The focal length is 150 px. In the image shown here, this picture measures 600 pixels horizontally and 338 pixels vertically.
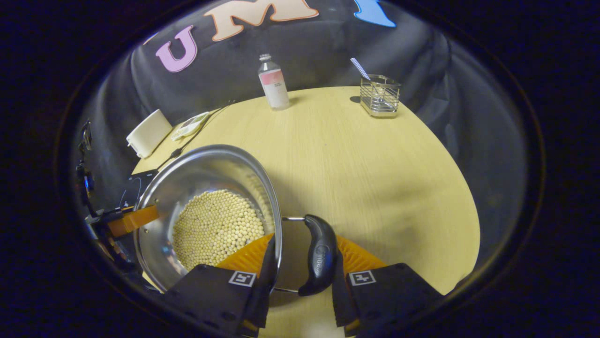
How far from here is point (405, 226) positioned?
0.507 feet

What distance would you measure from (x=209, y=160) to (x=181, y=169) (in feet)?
0.20

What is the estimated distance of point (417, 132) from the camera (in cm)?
26.3

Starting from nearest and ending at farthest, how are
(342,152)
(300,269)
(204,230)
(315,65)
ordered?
1. (300,269)
2. (204,230)
3. (342,152)
4. (315,65)

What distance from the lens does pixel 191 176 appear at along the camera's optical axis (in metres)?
0.20

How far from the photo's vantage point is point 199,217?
0.20 metres

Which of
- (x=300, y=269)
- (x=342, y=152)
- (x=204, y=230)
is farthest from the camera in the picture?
(x=342, y=152)

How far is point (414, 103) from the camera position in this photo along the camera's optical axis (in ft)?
1.54

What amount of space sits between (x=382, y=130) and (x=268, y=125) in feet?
0.87

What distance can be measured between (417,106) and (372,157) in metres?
0.58

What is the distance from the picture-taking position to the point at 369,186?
205 millimetres

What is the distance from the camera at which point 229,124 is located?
39.9 centimetres

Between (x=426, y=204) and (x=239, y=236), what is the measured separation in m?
0.28

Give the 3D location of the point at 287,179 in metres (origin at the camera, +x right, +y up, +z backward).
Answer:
(-0.021, -0.011, -0.238)

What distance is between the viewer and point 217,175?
0.21 m

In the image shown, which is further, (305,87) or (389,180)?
(305,87)

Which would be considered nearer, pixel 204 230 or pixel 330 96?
pixel 204 230

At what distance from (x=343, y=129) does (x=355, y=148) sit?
0.07 meters

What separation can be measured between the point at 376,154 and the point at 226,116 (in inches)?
18.89

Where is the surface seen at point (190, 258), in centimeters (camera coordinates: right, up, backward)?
(-17.3, -15.3, -15.1)

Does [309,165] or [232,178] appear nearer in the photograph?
[232,178]

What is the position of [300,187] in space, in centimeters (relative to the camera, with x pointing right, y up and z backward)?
(-0.1, -2.5, -22.4)

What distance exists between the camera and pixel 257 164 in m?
0.15
